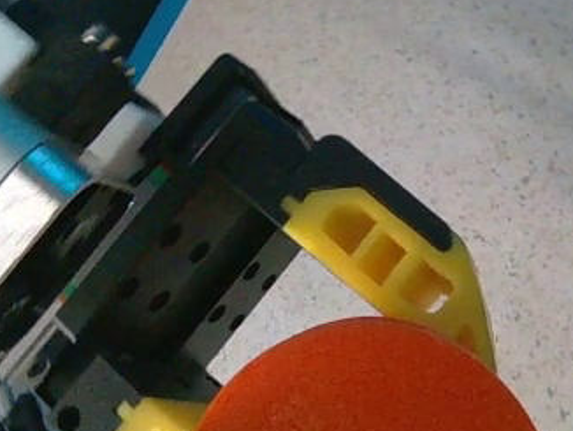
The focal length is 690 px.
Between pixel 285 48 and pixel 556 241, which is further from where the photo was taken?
pixel 285 48

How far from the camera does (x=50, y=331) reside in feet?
0.560

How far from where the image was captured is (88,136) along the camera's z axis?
133 mm

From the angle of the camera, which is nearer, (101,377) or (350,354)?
(350,354)

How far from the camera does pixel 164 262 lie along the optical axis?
0.173 metres

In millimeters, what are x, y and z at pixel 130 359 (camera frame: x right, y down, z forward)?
(-38, 36, 176)

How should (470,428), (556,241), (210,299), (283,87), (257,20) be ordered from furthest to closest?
(257,20) > (283,87) > (556,241) > (210,299) > (470,428)

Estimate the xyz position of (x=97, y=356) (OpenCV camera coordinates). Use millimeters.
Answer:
(-43, 33, 164)

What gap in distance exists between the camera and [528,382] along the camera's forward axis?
0.316m

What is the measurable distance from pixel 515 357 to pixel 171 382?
0.202 meters

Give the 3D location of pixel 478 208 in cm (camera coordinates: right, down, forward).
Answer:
(10.6, -0.4, 36.9)

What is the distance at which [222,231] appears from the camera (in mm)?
183

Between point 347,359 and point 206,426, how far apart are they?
19 mm

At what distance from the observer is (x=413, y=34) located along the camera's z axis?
1.472 ft

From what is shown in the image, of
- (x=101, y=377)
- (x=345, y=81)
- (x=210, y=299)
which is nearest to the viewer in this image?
(x=101, y=377)

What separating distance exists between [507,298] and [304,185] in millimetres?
215

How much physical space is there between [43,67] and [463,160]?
304mm

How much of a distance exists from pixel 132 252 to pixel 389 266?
0.197ft

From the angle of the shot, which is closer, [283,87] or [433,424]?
[433,424]

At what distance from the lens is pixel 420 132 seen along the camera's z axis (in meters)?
0.417

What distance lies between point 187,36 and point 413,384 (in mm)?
635

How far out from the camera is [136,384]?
16.3cm

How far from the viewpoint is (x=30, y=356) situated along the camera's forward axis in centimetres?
17.2
